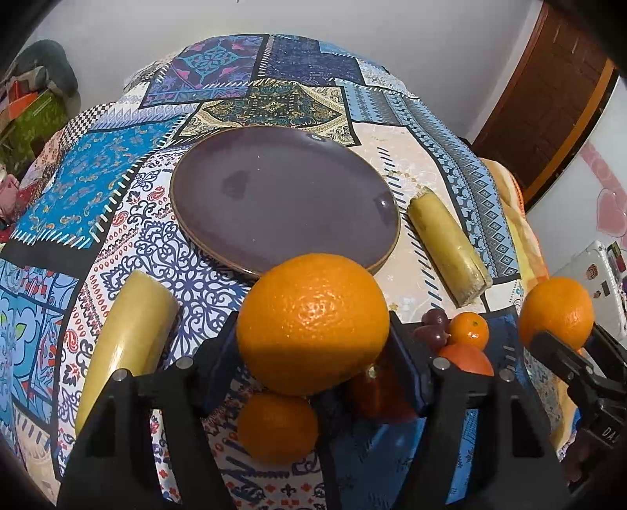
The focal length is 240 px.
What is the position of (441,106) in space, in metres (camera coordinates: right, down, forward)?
(0.996, -1.143, 1.441)

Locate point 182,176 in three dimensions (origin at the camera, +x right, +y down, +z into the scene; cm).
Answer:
(-10.2, -5.9, 15.9)

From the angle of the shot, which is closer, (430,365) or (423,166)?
(430,365)

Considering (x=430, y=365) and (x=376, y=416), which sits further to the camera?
(x=376, y=416)

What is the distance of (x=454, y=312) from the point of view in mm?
171

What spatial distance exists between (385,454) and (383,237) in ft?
0.511

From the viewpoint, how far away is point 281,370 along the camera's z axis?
0.081 meters

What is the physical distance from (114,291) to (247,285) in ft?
0.313

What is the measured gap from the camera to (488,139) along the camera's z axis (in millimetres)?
1515

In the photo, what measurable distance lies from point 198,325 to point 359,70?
0.550m

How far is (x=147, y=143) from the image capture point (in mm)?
237

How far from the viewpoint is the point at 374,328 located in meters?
0.087

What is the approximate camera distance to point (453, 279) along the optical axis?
17.6 cm

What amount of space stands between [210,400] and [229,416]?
50 mm

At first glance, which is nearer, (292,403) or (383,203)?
(292,403)

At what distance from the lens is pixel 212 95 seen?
1.018 ft

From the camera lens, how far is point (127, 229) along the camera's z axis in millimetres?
148

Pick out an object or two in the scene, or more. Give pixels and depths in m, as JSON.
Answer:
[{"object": "empty purple plate", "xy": [281, 196], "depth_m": 0.200}, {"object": "small mandarin", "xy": [470, 330], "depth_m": 0.137}]
